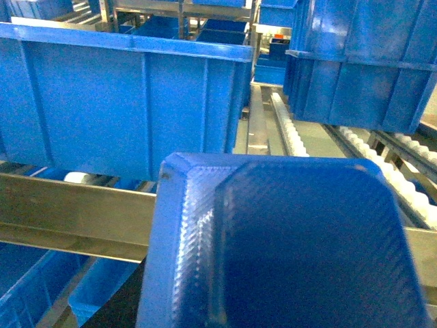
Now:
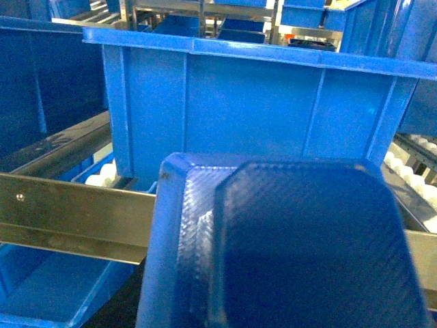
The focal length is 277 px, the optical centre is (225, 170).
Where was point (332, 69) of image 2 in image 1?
[157, 52]
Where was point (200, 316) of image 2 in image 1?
on the gripper
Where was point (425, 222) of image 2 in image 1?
hidden
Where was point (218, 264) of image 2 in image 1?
on the gripper
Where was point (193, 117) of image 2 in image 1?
[46, 101]
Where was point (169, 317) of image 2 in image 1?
on the gripper
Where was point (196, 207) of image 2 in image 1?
moved
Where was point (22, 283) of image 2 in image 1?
out of view
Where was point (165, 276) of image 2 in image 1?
on the gripper
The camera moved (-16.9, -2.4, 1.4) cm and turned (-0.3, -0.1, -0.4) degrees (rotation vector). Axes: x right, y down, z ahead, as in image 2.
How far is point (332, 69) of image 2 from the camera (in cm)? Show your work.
Match in image 1: (157, 52)
Lens distortion: small
Without the rotation = (157, 52) rotated by (0.3, 0.1, 0.4) degrees = (158, 50)
Parallax in x = 158 - 332 = -174 px
Pixels from centre = 158 - 225 = -67 px
Depth = (focal length * move right - pixels from centre * move ahead) / parallax = (277 * (-16.9) - (-67) * 1.4) / (-174) = (-4681.3 - (-93.8)) / (-174) = -4587.5 / (-174) = 26.4 cm
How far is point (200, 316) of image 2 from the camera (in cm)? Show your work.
Match in image 1: it moves with the camera, so can't triangulate
Estimated depth ≈ 5.6 cm
